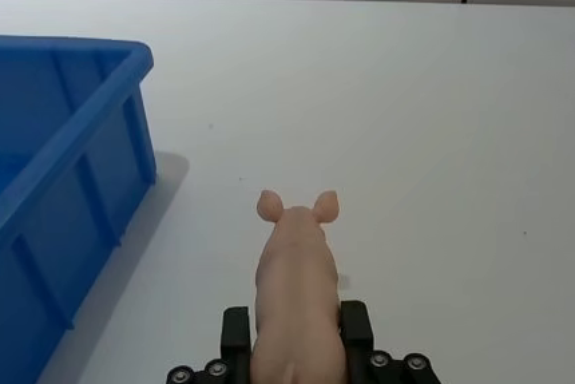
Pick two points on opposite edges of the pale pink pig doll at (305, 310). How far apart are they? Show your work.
Physical size ≈ 2.6 cm
Endpoints: (254, 310), (337, 310)
Size in the image = 337 - 254 = 83 px
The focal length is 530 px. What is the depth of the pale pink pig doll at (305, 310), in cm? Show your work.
Distance from the camera = focal length × physical size / size in the image = 530 × 2.6 / 83 = 16.6 cm
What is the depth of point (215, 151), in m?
0.304
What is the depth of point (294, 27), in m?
0.435
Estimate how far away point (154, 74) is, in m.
0.383
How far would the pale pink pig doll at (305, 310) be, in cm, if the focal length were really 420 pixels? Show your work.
Distance from the camera = focal length × physical size / size in the image = 420 × 2.6 / 83 = 13.2 cm
